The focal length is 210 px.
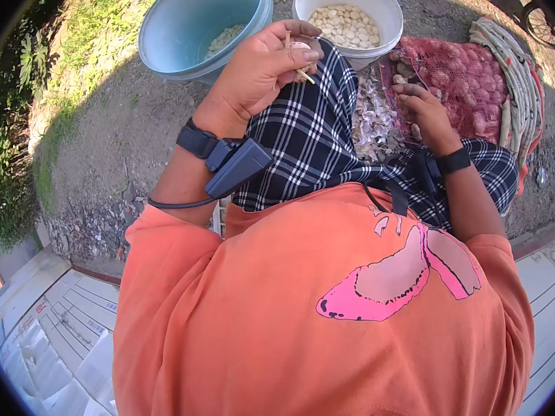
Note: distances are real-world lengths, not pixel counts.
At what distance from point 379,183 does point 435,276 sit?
0.630 feet

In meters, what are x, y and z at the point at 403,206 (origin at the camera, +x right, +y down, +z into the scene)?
(0.166, -0.001, 0.248)

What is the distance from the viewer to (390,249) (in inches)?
6.81

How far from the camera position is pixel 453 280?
0.433 feet

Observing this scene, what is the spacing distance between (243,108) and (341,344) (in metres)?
0.214

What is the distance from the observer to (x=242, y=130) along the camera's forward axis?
0.720 feet

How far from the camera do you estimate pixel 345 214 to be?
18.5 cm

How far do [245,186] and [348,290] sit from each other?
8.51 inches

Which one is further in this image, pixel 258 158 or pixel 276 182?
pixel 276 182

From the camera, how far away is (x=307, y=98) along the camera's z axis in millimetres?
238

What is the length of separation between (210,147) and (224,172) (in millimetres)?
29

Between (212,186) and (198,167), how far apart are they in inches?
1.12

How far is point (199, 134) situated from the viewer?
0.191m

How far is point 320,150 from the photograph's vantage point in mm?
270

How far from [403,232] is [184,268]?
0.205 m

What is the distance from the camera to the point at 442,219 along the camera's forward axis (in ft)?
0.914

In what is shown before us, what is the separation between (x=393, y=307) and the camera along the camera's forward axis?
14.0 cm

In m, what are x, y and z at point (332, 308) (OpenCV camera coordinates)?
(0.035, 0.065, 0.124)

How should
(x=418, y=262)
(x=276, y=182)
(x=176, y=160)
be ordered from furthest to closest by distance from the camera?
(x=276, y=182)
(x=176, y=160)
(x=418, y=262)

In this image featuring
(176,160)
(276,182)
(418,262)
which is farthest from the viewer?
(276,182)

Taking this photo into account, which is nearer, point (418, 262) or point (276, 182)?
point (418, 262)

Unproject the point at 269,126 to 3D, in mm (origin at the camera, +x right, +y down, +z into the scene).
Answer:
(-10, -104, 260)
